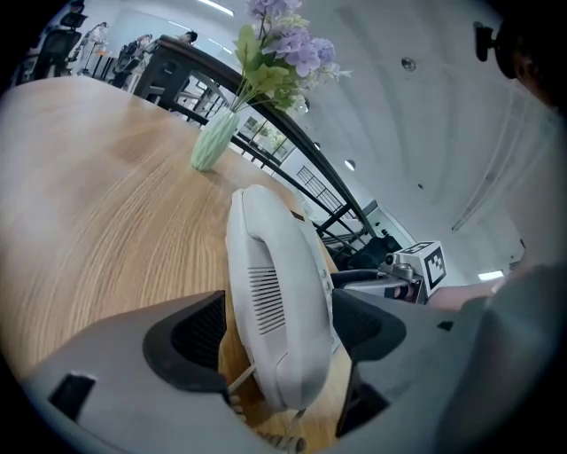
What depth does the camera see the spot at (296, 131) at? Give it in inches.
Around 22.2 in.
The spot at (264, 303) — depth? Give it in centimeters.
Around 9.5 cm.
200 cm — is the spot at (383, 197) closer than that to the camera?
No.
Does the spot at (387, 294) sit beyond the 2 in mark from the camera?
Yes.
